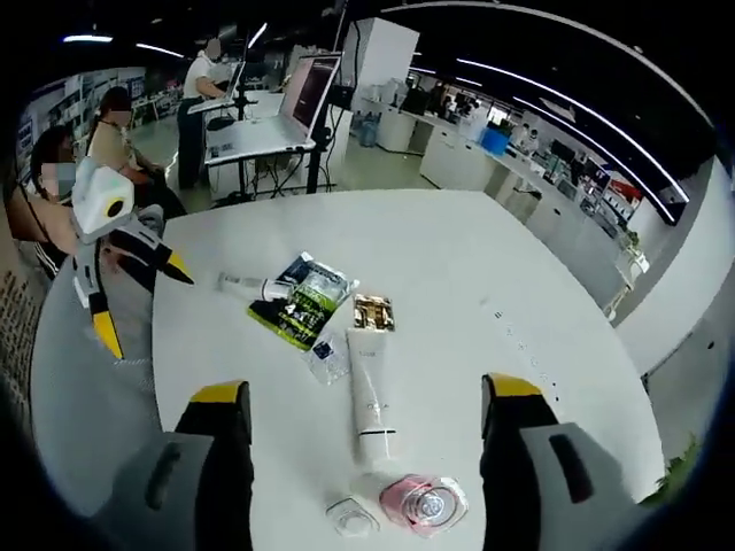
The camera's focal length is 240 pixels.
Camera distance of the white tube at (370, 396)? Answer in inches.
10.2 in or so.
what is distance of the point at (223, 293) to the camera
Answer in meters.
I'd say 0.337 m.
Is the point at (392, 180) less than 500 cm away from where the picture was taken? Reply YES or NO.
YES.
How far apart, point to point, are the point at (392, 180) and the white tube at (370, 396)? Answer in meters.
I get 2.635 m.
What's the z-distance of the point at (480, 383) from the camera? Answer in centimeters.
The camera is 32.3 cm from the point at (480, 383).
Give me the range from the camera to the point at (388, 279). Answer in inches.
Estimated at 17.4 in.
